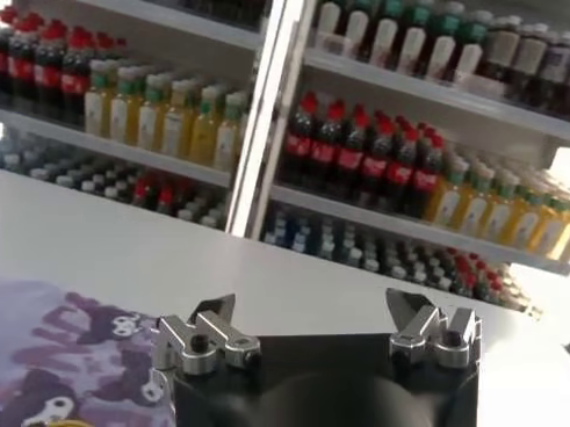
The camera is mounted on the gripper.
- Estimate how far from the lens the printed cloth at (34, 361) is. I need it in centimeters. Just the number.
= 26
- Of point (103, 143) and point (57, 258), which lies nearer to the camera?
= point (57, 258)
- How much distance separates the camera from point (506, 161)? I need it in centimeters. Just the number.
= 119
